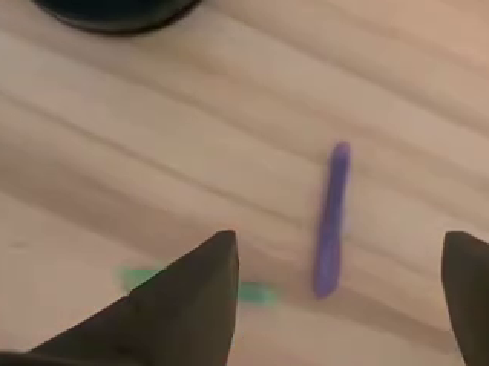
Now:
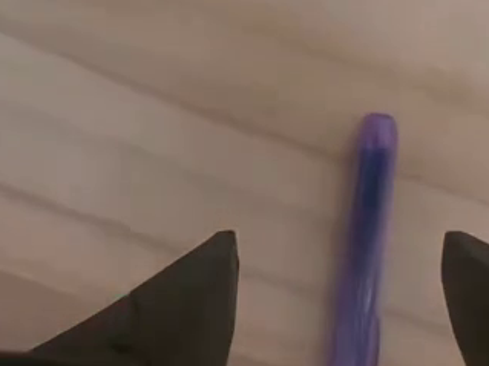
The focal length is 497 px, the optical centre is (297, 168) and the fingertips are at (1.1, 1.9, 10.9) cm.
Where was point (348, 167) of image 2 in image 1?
[325, 166]
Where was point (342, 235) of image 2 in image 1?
[322, 199]
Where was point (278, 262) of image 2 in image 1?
[287, 209]
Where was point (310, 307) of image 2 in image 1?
[305, 234]
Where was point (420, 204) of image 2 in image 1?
[363, 187]
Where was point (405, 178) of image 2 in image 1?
[356, 173]
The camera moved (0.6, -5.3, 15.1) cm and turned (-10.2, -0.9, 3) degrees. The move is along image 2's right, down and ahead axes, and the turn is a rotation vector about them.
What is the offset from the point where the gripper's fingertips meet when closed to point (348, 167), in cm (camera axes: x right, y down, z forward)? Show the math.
Same point in image 1: (325, 166)
Lens distortion: small
Corrected for the turn = (325, 166) rotated by (10.2, 0.9, -3) degrees = (331, 75)
Parallax in y = 75 - 167 = -92 px
Pixels from centre = 75 - 168 = -93 px
Depth = (focal length × move down - pixels from centre × move ahead) / parallax = (497 × (-5.3) - (-93) × 15.1) / (-92) = (-2634.1 - (-1404.3)) / (-92) = -1229.8 / (-92) = 13.4 cm
Right of the camera = (x - centre x) × depth / focal length = (348 - 297) × 13.4 / 497 = 1.4 cm
Down from the camera = (y - centre y) × depth / focal length = (167 - 168) × 13.4 / 497 = 0.0 cm
Offset = (right, down, depth) - fingertips = (1.4, 0.0, 13.4) - (1.1, 1.9, 10.9) = (0.3, -1.9, 2.5) cm
If I closed now, would that point be between the fingertips? no
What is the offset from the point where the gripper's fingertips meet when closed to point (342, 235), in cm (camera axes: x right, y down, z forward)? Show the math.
Same point in image 1: (322, 199)
Lens distortion: small
Corrected for the turn = (322, 199) rotated by (10.2, 0.9, -3) degrees = (329, 109)
Parallax in y = 109 - 235 = -126 px
Pixels from centre = 109 - 168 = -59 px
Depth = (focal length × move down - pixels from centre × move ahead) / parallax = (497 × (-5.3) - (-59) × 15.1) / (-126) = (-2634.1 - (-890.9)) / (-126) = -1743.2 / (-126) = 13.8 cm
Right of the camera = (x - centre x) × depth / focal length = (342 - 297) × 13.8 / 497 = 1.2 cm
Down from the camera = (y - centre y) × depth / focal length = (235 - 168) × 13.8 / 497 = 1.9 cm
Offset = (right, down, depth) - fingertips = (1.2, 1.9, 13.8) - (1.1, 1.9, 10.9) = (0.1, 0.0, 2.9) cm
If I closed now, would that point be between the fingertips? no
